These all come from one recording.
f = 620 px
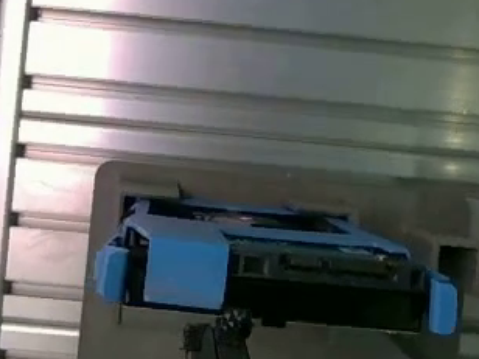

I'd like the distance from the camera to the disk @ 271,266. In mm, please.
approximately 210 millimeters
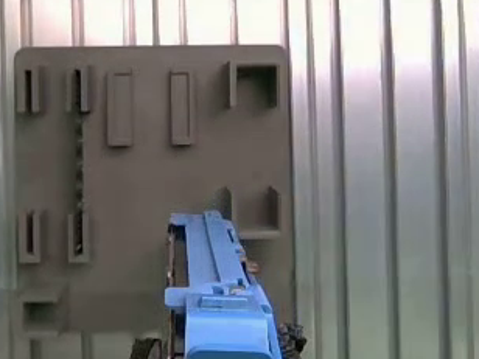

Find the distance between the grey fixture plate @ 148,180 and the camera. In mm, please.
approximately 462 millimeters
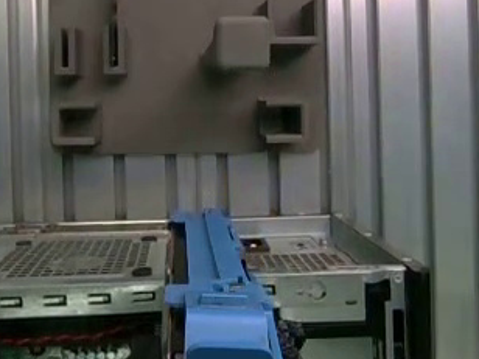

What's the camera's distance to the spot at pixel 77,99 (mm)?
approximately 449 millimeters
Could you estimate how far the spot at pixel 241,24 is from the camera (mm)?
approximately 325 millimeters
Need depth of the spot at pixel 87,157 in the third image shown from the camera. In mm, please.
approximately 462 millimeters
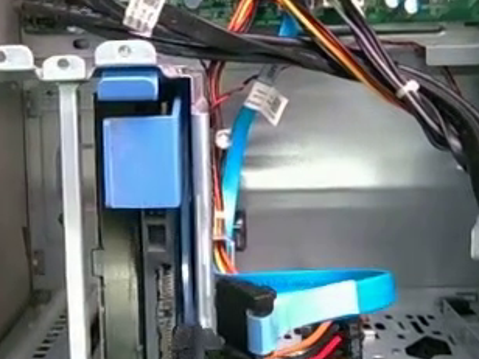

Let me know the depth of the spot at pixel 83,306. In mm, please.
approximately 186 millimeters
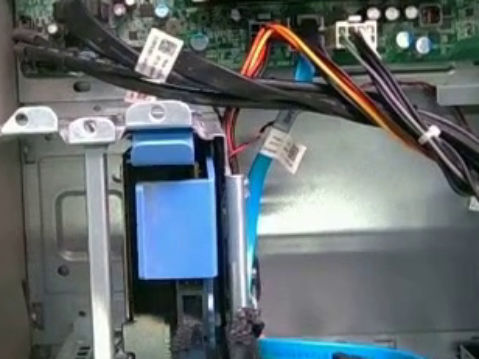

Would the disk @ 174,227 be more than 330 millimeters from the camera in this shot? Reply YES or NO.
NO
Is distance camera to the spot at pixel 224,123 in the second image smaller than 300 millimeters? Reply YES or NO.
NO
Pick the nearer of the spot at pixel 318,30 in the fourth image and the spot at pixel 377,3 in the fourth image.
the spot at pixel 318,30 in the fourth image
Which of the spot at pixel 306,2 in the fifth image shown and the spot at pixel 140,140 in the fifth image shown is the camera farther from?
the spot at pixel 306,2 in the fifth image shown
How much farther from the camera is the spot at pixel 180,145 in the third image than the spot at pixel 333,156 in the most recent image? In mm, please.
141 millimeters
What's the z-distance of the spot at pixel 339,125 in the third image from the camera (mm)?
approximately 483 millimeters
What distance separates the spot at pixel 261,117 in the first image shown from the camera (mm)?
approximately 359 millimeters
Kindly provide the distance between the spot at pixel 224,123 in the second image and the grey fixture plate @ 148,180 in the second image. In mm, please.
approximately 72 millimeters
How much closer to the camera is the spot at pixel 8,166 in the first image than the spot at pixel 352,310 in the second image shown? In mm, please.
157 millimeters
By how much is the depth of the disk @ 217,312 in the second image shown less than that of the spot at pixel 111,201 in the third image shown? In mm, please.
328 millimeters
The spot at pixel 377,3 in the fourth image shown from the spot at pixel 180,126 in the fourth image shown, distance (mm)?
approximately 166 millimeters
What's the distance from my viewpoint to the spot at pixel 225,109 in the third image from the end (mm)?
approximately 467 millimeters
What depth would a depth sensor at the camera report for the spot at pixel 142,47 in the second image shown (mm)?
approximately 452 millimeters
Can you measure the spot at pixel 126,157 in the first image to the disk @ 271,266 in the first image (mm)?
approximately 167 millimeters
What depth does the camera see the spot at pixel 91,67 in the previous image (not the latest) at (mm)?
approximately 172 millimeters
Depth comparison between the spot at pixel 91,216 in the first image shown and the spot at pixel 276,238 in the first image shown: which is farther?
the spot at pixel 91,216 in the first image shown
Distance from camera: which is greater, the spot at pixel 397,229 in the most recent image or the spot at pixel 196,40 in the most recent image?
the spot at pixel 397,229 in the most recent image
